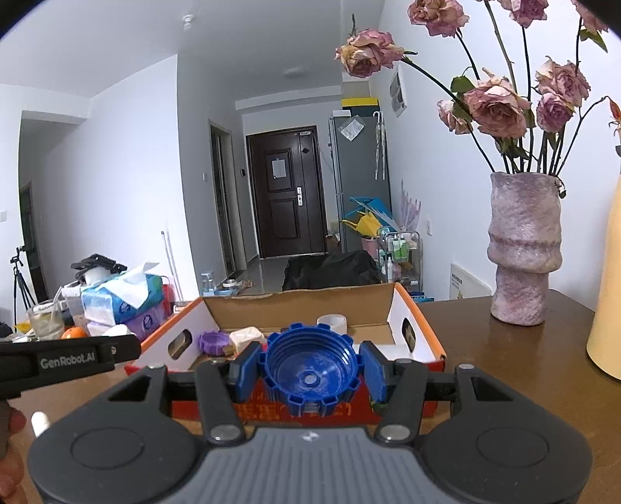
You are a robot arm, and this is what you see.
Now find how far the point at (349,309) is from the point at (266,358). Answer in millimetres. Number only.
341
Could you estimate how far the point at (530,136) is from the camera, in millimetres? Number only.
282
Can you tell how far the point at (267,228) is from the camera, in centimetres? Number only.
480.4
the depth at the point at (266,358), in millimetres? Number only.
129
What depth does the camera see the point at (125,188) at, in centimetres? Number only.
248.2
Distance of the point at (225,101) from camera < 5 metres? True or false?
true
